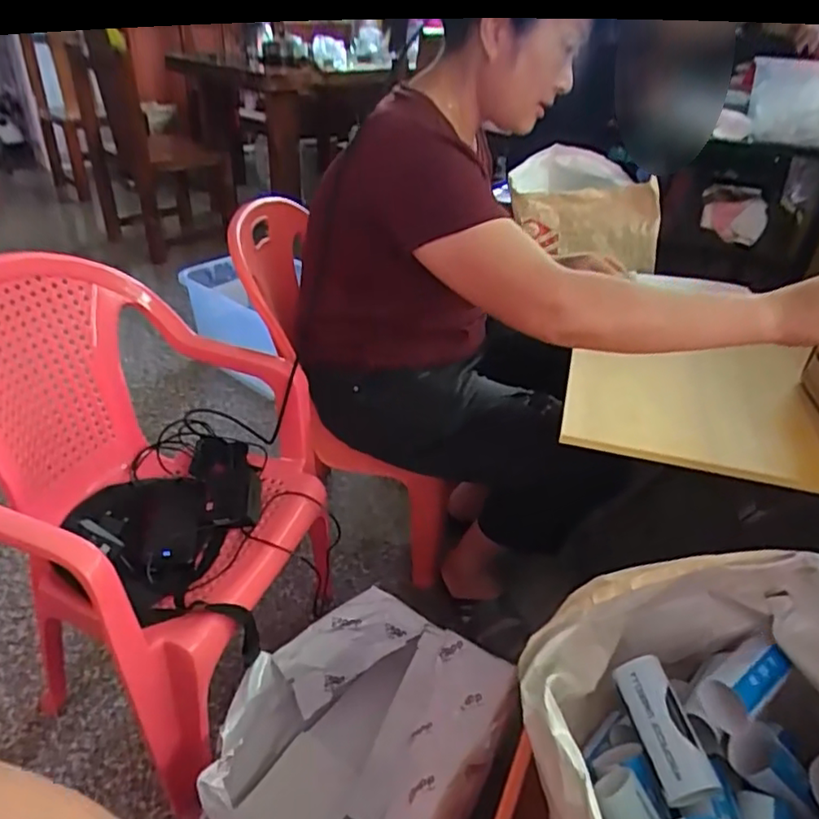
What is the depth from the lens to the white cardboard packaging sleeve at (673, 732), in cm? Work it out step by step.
Edge pixels: (634, 658), (696, 803)
Real size parallel to the image plane ≈ 14.9 cm
Apparent size = √((696 - 634)² + (803 - 658)²) = 158 px
Focal length ≈ 620 px
Depth = focal length × real size / apparent size = 620 × 14.9 / 158 = 58.5 cm
